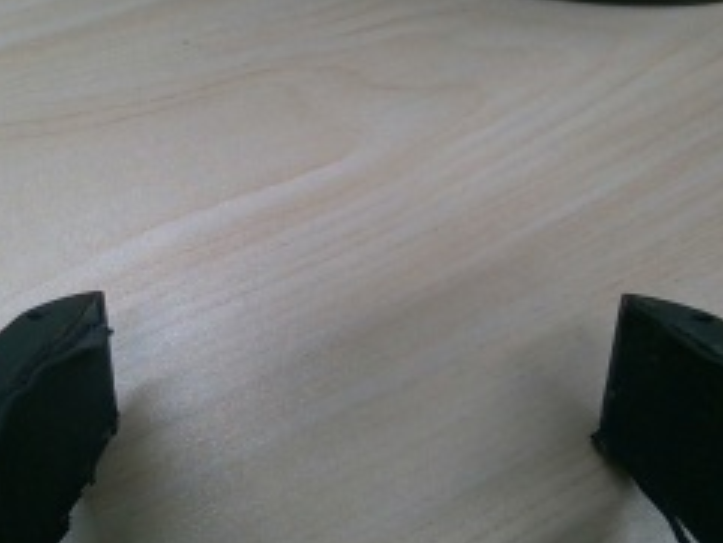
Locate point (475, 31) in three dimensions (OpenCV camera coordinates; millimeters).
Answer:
(26, -56, 156)

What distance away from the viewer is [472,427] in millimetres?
109

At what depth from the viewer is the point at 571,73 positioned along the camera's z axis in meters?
0.152

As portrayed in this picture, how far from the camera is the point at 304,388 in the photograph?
0.358 ft

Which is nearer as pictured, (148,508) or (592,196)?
(148,508)

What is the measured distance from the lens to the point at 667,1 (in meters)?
0.164

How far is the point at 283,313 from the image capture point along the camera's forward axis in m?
0.116

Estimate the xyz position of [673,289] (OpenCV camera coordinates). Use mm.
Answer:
(58, 4, 126)

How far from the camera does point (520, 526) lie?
10.2 centimetres

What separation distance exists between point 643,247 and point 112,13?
0.416 feet

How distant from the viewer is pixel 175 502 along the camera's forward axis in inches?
3.86

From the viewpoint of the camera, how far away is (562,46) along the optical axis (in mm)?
156

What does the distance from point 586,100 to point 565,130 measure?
11 mm

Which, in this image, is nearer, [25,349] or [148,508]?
[25,349]

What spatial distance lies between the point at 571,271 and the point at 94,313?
0.281 ft

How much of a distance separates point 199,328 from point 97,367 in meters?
0.034

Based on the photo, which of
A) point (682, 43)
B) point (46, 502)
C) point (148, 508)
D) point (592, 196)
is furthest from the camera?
point (682, 43)

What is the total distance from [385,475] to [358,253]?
0.041 meters

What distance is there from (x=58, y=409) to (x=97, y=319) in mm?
17

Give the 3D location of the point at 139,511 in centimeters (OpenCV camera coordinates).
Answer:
(-3.5, 3.7, 9.7)

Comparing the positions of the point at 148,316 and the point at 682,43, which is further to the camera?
the point at 682,43

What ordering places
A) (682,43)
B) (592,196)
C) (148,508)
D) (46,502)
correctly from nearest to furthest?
(46,502) → (148,508) → (592,196) → (682,43)

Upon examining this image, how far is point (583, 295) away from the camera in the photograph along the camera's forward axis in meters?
0.123
